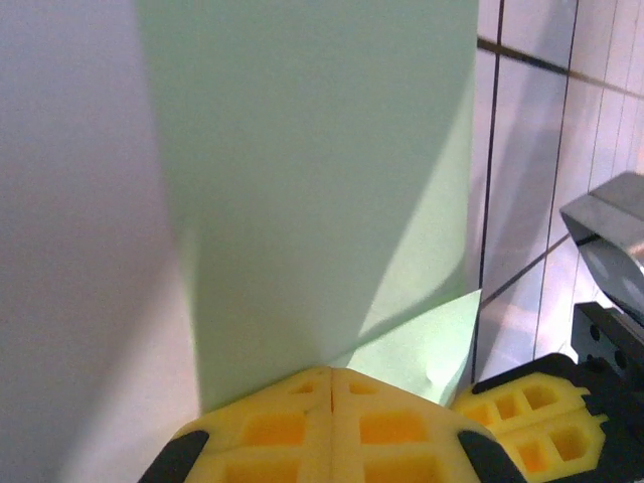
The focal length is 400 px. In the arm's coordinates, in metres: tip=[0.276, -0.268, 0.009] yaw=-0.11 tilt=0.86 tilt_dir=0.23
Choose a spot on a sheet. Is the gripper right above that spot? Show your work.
Sheet: pixel (303, 180)
Where the gripper would land: (315, 383)
Offset right in the picture ≈ -0.004 m
Offset up in the picture ≈ 0.048 m
Picture right, in the arm's axes = (cos(yaw), sin(yaw)) = (cos(-0.11), sin(-0.11)) = (0.994, -0.110)
Picture up, in the arm's axes = (-sin(yaw), cos(yaw)) = (0.110, 0.994)
Move = offset right · picture right + offset up · picture up = -0.004 · (0.994, -0.110) + 0.048 · (0.110, 0.994) = (0.001, 0.048) m
Target = tip + move = (0.276, -0.268) + (0.001, 0.048) = (0.277, -0.220) m
Distance to move = √(0.001² + 0.048²) = 0.048 m
Lined up (within 0.02 m)? 0.048 ≥ 0.02, so no
